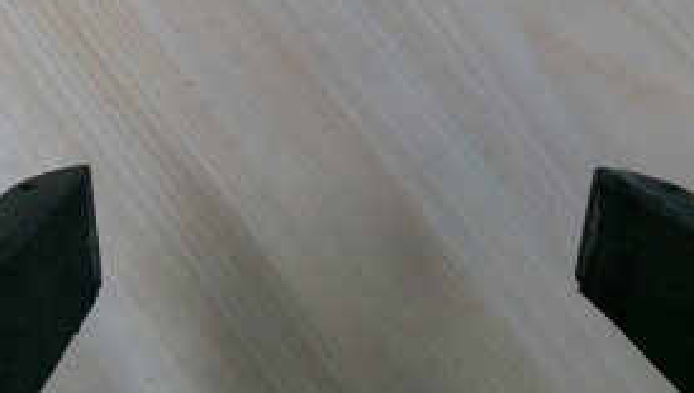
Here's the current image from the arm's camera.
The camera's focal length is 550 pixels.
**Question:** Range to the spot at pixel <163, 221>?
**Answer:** 12.7 cm.

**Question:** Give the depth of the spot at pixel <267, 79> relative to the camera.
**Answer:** 13.2 cm.

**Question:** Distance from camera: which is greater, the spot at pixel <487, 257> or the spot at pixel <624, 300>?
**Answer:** The spot at pixel <487, 257>.

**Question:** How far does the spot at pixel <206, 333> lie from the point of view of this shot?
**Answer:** 12.8 cm.

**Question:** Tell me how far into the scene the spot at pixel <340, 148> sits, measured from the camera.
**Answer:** 13.4 cm.

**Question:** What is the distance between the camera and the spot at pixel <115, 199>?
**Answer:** 12.6 cm.

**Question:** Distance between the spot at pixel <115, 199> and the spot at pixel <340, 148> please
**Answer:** 5.5 cm.

